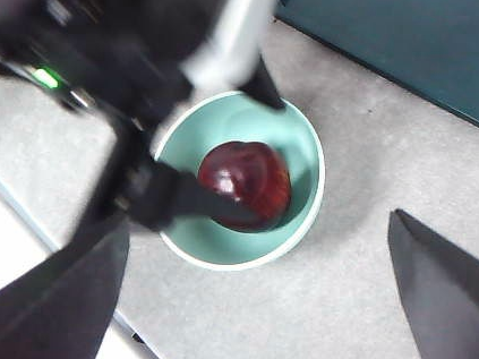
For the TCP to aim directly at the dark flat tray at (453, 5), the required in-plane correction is 15 centimetres right and 0 centimetres up.
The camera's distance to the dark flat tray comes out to 39 centimetres.
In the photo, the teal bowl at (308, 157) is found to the right of the gripper.
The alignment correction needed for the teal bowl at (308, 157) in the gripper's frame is 3 centimetres right and 9 centimetres down.
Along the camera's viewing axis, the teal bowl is 35 centimetres out.
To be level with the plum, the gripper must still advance 17 centimetres.
